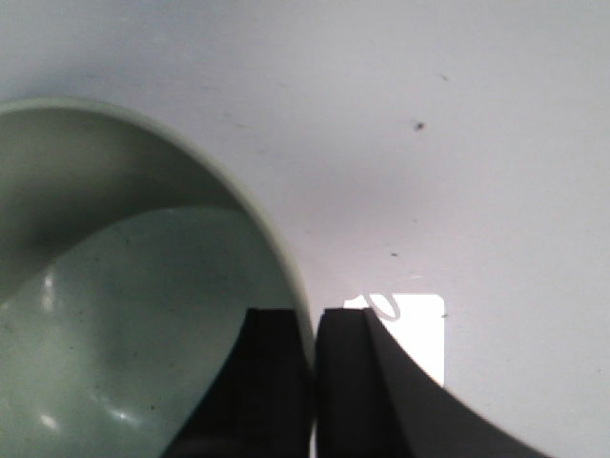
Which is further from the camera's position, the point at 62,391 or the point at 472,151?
the point at 472,151

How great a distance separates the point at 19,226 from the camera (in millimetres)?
162

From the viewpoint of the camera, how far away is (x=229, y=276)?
179 millimetres

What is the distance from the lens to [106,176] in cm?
16.2

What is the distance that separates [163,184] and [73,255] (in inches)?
1.77

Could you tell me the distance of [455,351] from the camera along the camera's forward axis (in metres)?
0.21

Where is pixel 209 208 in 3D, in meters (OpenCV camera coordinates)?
(-0.036, -0.004, 0.180)

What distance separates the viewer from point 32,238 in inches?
6.63

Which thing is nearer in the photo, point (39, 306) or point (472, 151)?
point (39, 306)

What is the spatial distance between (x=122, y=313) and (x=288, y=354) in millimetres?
106

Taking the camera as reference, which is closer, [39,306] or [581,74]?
[39,306]

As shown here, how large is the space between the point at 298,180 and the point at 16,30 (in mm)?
131

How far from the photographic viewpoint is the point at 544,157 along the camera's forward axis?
19.8 cm

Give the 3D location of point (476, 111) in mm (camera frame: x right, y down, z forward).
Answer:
(73, -44, 197)

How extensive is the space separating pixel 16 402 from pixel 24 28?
0.476ft

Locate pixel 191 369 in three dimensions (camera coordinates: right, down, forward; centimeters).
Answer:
(-4.1, 5.6, 17.5)

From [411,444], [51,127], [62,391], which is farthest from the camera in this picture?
[62,391]

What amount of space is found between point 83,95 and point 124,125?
5.5cm

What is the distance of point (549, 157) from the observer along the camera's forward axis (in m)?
0.20

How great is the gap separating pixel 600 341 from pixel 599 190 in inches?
2.57

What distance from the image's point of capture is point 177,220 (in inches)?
7.10

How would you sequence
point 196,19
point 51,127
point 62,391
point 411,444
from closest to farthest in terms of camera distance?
point 411,444 < point 51,127 < point 62,391 < point 196,19

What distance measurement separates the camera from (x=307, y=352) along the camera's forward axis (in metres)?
0.10
